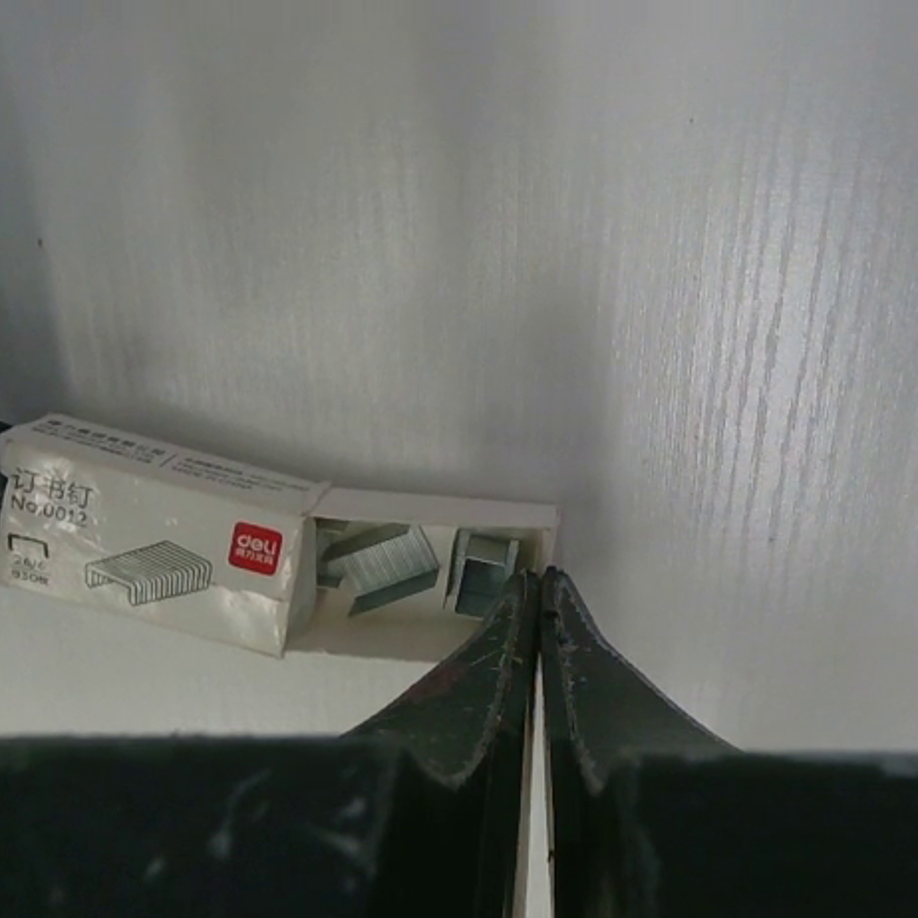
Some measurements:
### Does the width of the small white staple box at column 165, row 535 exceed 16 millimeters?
yes

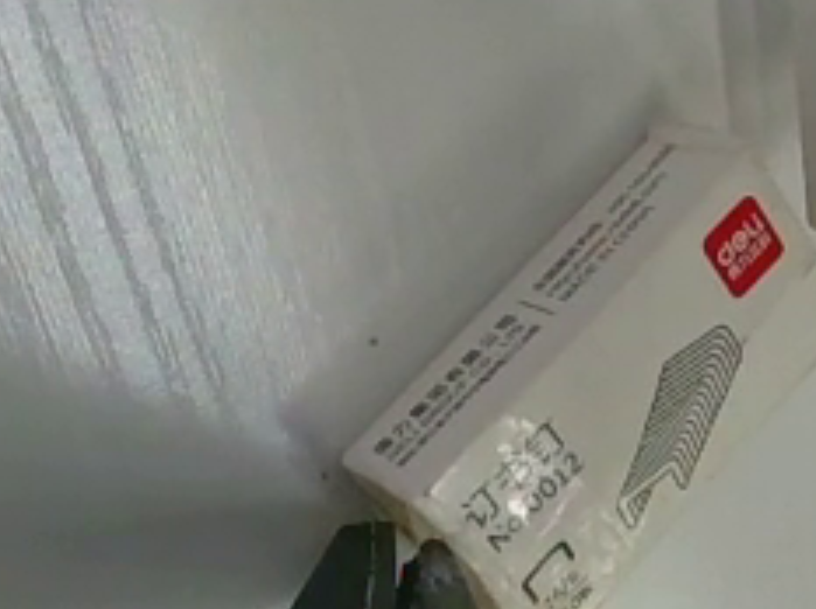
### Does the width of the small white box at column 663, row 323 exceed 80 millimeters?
no

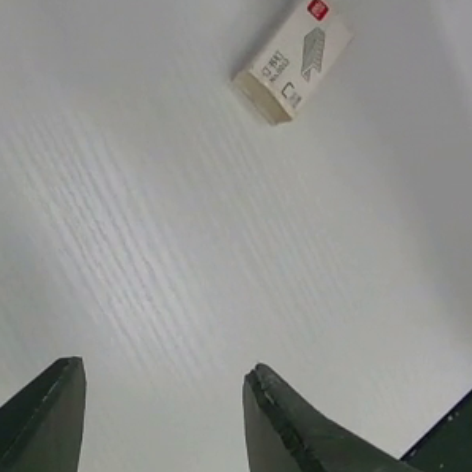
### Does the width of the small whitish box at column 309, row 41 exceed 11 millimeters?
yes

